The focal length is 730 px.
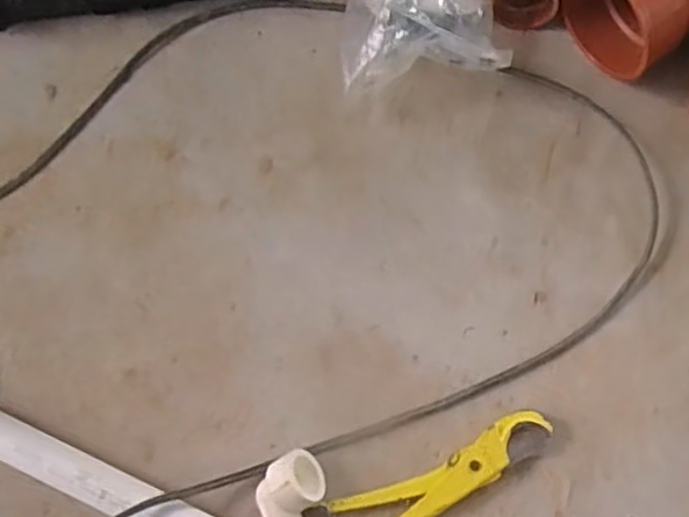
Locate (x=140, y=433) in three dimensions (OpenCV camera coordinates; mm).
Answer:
(-170, 146, 635)

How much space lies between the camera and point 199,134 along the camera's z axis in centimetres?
71.3

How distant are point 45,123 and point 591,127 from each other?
1.729 ft

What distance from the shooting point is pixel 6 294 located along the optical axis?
0.687 metres

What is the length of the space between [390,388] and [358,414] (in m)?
0.034

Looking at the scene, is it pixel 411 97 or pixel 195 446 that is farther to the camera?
pixel 411 97

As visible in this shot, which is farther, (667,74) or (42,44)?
(42,44)

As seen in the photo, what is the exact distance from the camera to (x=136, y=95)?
73.4cm

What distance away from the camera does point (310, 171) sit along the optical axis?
2.254ft

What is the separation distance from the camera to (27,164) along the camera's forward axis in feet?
2.352

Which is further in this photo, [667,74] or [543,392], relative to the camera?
[667,74]

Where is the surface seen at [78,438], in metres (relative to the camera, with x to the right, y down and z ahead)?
(-0.221, 0.150, 0.640)

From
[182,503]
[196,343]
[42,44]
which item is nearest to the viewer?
[182,503]

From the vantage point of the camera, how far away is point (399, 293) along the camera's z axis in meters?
0.642

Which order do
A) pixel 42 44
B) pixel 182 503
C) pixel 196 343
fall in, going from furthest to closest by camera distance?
1. pixel 42 44
2. pixel 196 343
3. pixel 182 503

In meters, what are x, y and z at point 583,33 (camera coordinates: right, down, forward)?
(0.232, -0.219, 0.680)

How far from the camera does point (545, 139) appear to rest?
2.211ft

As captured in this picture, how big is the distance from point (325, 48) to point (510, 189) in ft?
0.770

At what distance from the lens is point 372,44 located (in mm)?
650

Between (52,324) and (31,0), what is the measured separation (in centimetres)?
31.9

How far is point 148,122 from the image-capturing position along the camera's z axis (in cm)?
72.1

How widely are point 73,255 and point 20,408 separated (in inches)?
5.47

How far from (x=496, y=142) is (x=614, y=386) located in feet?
0.806
